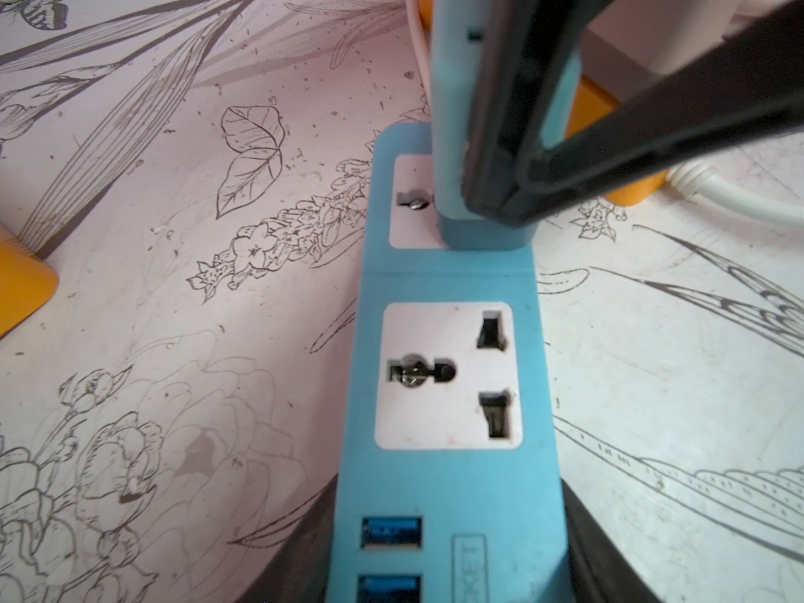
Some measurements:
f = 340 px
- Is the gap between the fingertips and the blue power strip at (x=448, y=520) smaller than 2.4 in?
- Yes.
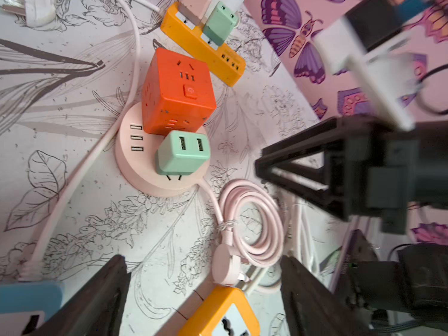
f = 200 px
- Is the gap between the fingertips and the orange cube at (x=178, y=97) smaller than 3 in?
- No.
